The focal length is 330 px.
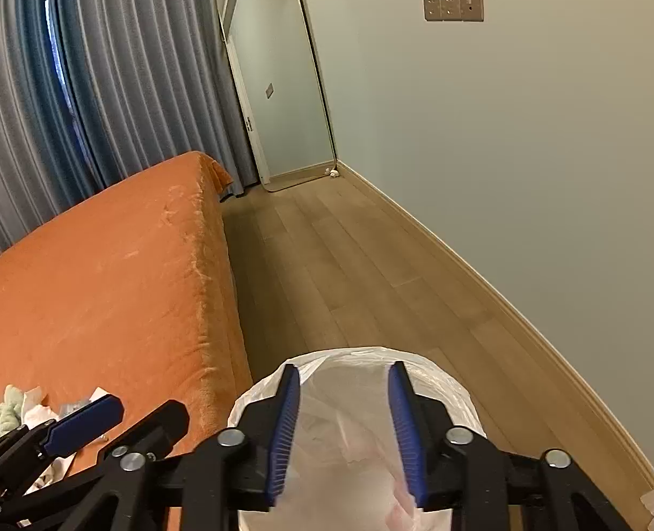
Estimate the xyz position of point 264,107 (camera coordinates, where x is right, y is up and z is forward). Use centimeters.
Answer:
(-37.5, 94.6, 181.4)

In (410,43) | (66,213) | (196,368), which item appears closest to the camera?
(196,368)

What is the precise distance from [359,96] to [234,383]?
141.0 centimetres

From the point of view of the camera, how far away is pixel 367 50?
1.200m

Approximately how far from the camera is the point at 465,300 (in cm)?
106.1

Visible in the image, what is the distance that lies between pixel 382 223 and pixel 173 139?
129.5 cm

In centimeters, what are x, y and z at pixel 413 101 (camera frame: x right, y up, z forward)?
(29.9, 59.4, 106.8)

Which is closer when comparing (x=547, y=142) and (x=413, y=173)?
(x=547, y=142)

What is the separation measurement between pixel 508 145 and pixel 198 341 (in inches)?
32.73

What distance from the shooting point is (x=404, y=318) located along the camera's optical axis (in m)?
1.050

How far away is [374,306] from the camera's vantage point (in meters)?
1.117

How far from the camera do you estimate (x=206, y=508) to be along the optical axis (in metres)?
0.053

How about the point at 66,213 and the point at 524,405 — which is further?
the point at 66,213

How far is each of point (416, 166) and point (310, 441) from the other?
1105 millimetres

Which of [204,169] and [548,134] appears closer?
[548,134]

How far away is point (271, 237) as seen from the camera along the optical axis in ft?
5.150

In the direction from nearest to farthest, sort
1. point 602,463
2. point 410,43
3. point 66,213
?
point 602,463, point 410,43, point 66,213

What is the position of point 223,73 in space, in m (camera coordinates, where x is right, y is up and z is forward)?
(-0.601, 1.110, 1.621)

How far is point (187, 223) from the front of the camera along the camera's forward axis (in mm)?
784

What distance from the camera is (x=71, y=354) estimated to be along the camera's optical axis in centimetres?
47.2

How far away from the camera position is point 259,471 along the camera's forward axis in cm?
6.8

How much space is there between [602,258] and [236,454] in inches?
31.25

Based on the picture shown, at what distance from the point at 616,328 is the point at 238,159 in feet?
6.504
